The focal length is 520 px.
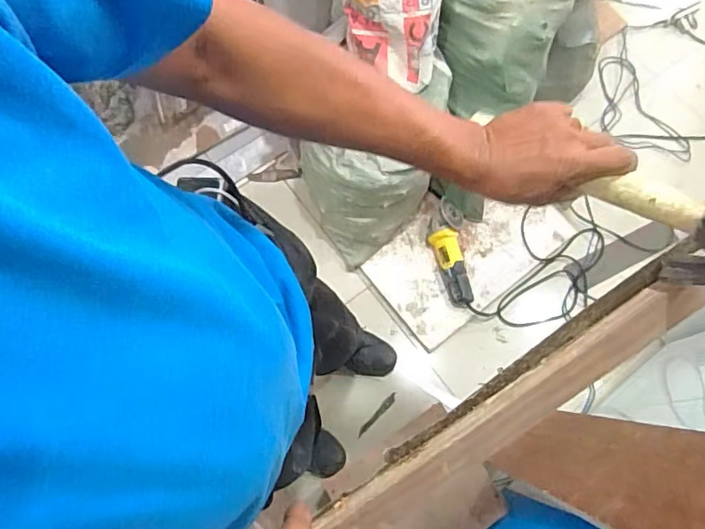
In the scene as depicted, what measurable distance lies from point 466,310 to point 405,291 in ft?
0.570

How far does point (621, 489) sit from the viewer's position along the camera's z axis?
677mm

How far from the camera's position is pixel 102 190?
0.243 metres

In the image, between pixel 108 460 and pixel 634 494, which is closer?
pixel 108 460

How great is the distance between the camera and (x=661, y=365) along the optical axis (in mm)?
1322

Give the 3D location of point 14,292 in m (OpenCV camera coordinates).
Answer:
(-0.116, 0.010, 0.190)

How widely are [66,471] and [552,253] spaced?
4.579 feet

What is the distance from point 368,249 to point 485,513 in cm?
72.0

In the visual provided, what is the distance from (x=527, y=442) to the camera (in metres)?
0.997

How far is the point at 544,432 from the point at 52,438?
0.981 m

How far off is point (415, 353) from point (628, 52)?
1.257 metres

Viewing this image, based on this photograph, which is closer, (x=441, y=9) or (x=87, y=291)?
(x=87, y=291)

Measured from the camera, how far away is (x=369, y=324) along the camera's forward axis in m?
1.448

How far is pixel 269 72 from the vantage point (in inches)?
14.27

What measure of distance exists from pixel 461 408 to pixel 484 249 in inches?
41.20

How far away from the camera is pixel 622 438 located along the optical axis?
793 millimetres

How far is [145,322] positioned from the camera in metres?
0.253

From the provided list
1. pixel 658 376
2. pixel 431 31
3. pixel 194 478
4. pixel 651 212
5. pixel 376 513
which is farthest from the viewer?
pixel 658 376

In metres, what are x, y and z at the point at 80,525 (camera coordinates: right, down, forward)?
(-0.116, 0.112, 0.235)

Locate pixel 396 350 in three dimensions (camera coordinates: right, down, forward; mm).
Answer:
(121, 231, 1403)

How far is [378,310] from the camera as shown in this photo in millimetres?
1453

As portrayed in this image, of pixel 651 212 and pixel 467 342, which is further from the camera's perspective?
pixel 467 342

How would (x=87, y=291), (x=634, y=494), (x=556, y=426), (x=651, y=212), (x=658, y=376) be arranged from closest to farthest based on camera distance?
1. (x=87, y=291)
2. (x=651, y=212)
3. (x=634, y=494)
4. (x=556, y=426)
5. (x=658, y=376)
